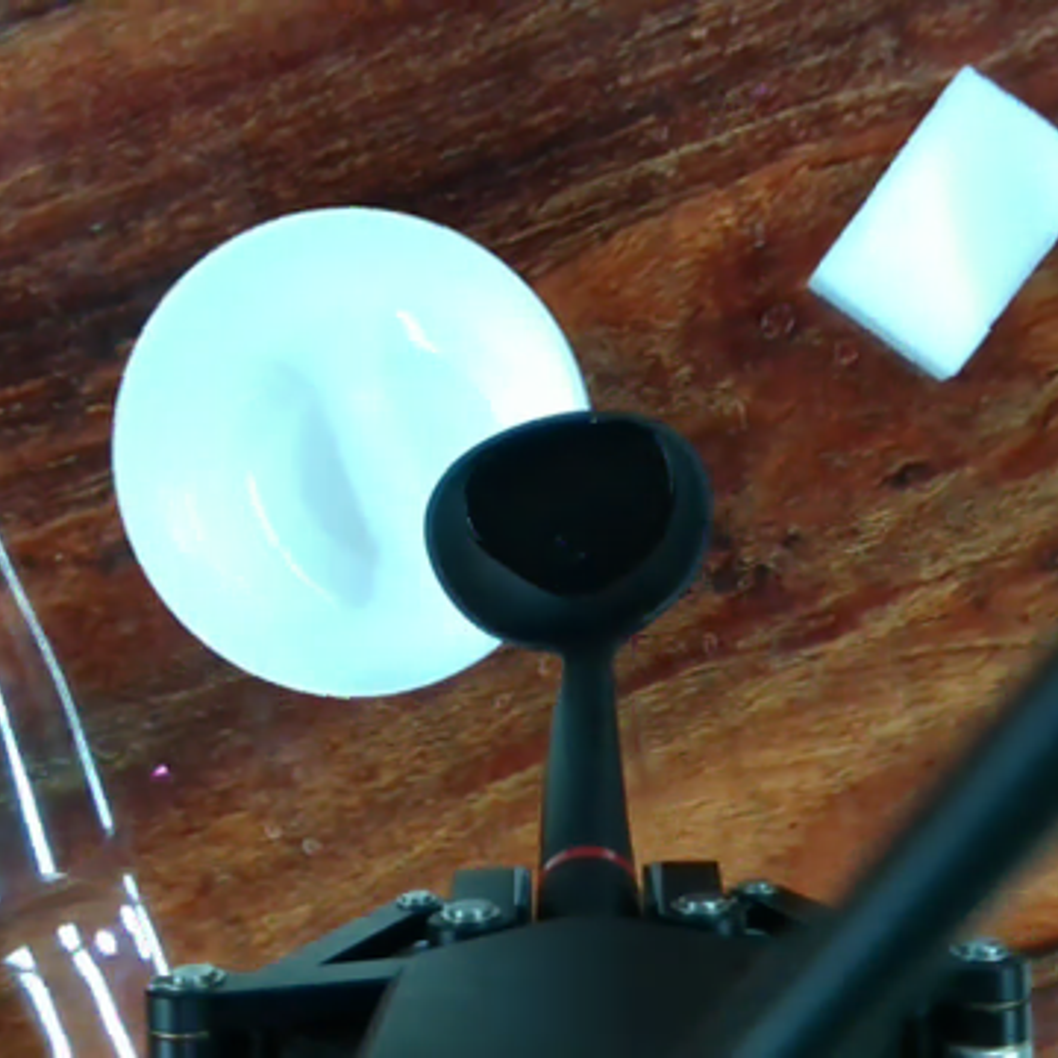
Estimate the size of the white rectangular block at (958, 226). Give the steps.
True size ≈ 10.3 cm
Edges: (879, 335), (1038, 116)
Size in the image = √((1038 - 879)² + (335 - 116)²) = 271 px
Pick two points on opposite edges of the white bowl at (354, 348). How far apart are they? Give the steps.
True size ≈ 18.3 cm
Edges: (247, 672), (419, 222)
Size in the image = √((419 - 247)² + (672 - 222)²) = 482 px
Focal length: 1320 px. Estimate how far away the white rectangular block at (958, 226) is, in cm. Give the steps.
Distance = focal length × true size / size in the image = 1320 × 10.3 / 271 = 50.2 cm
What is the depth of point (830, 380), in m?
0.565
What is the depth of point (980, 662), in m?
0.568
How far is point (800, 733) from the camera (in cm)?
57.7
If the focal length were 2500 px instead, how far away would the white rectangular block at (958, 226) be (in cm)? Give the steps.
Distance = focal length × true size / size in the image = 2500 × 10.3 / 271 = 95.0 cm
